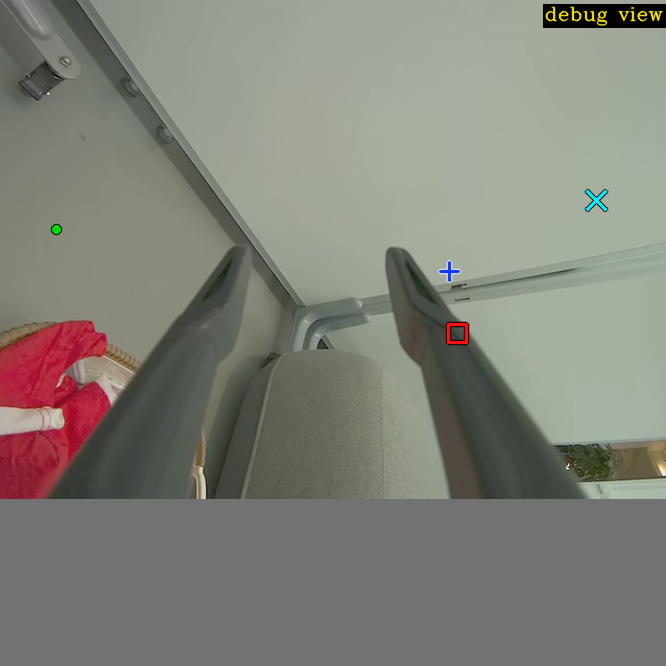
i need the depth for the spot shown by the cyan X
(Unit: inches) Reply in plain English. 24.6 inches from the camera.
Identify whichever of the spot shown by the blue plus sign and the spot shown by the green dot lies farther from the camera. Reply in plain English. I'd go with the spot shown by the blue plus sign.
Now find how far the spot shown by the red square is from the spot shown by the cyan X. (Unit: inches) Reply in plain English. Roughly 28.3 inches in a straight line.
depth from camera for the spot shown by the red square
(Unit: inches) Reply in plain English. 3.0 inches from the camera.
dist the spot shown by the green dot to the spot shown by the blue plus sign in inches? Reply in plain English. Approximately 29.5 inches.
